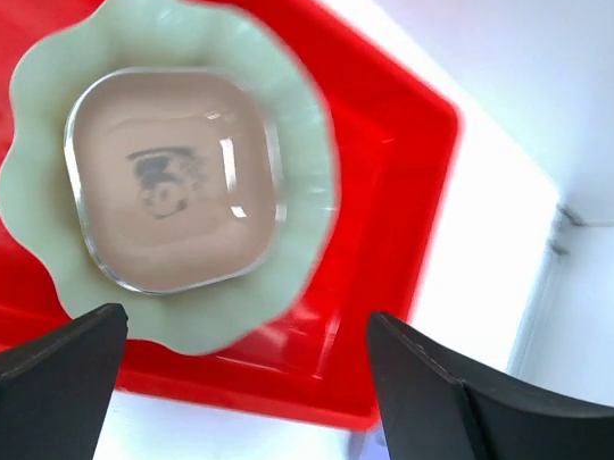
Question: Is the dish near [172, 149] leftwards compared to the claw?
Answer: yes

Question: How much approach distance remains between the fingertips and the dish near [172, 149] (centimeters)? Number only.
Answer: 17.7

